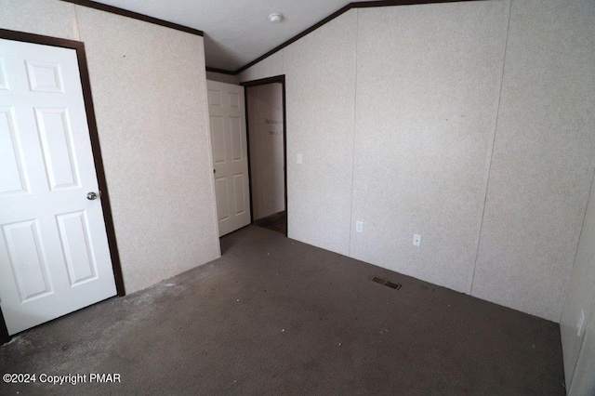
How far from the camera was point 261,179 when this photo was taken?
14.5ft

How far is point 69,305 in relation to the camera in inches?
87.9

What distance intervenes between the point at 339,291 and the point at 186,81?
2.44 m

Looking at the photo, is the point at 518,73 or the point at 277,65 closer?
the point at 518,73

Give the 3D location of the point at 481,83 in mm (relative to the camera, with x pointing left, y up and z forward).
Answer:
(-1424, 890, 2168)

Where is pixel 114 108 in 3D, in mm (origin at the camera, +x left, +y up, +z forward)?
(1463, 718, 2238)

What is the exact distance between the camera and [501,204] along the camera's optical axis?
86.9 inches

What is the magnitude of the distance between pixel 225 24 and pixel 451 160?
2.39m

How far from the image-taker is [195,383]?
1.63 metres

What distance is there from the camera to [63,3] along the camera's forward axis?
1.94 metres

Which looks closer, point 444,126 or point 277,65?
point 444,126

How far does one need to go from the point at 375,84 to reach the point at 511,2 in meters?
1.08

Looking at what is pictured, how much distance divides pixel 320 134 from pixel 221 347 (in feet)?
7.48

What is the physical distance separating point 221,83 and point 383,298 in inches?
120

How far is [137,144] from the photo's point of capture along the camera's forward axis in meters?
2.39

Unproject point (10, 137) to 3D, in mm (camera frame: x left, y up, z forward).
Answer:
(1901, 404, 1853)

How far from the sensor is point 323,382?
1630 millimetres

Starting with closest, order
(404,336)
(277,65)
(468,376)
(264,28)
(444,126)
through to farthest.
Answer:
(468,376), (404,336), (444,126), (264,28), (277,65)

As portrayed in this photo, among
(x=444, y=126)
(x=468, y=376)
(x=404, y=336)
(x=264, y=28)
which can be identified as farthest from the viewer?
(x=264, y=28)

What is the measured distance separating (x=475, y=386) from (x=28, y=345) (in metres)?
2.89

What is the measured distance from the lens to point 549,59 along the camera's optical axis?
1902mm

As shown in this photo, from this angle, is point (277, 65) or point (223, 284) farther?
point (277, 65)

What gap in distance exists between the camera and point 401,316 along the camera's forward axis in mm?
2199
